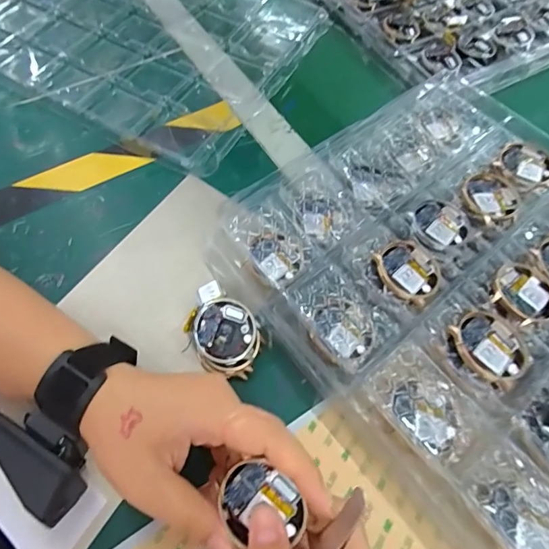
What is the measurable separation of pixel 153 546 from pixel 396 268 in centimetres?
23.6

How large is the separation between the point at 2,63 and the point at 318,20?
385mm

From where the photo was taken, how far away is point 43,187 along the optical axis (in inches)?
14.55

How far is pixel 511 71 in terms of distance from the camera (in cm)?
48.7

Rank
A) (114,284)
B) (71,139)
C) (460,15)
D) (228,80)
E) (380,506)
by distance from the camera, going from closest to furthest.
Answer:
(380,506)
(114,284)
(71,139)
(228,80)
(460,15)

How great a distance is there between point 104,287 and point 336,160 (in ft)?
0.725

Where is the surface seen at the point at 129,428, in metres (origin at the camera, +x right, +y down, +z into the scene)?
(-0.079, 0.079, 0.236)

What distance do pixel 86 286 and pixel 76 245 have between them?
0.134ft

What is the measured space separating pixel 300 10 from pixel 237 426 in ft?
1.678

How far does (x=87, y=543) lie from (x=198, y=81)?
1.336 ft

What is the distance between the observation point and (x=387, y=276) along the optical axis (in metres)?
0.326

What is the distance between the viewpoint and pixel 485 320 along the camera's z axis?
1.056 ft

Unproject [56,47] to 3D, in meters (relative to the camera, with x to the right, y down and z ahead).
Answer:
(-0.251, -0.260, 0.424)

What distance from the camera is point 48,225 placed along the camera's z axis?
1.163 feet

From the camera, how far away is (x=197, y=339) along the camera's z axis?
1.025ft

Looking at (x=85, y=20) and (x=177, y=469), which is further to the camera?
(x=85, y=20)

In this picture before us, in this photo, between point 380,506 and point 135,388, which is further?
point 380,506

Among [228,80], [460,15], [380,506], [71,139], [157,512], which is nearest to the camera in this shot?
[157,512]

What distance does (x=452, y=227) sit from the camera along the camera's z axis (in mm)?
358

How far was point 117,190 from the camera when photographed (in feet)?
1.240

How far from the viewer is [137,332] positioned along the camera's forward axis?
33.7cm

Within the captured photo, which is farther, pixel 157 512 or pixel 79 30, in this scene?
pixel 79 30

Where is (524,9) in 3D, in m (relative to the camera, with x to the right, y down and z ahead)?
(0.308, -0.333, 0.522)
